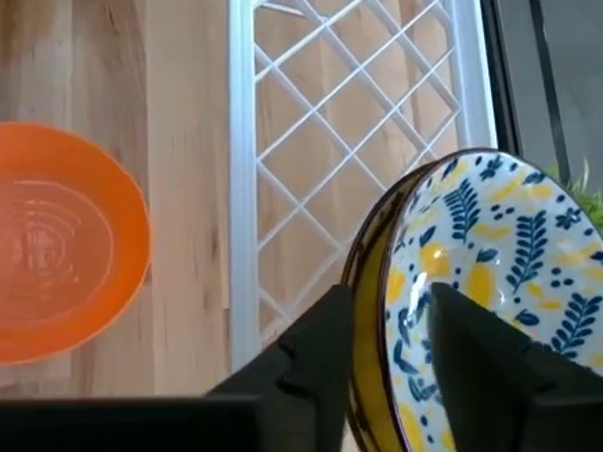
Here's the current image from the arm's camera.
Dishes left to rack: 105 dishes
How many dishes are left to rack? There are 105 dishes left to rack.
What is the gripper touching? The gripper's fingers are at a patterned bowl with blue leaves and yellow shapes.
Range to the top bowl located at (523,279), in meters? Digits only. 0.17
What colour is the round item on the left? The round item on the left is orange.
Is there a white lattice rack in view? Yes, there is a white rack with a lattice pattern.
Which direction and how far sideways to align the fingertips with the top bowl located at (523,279), in meters? Digits only. Count left as positive. -0.06
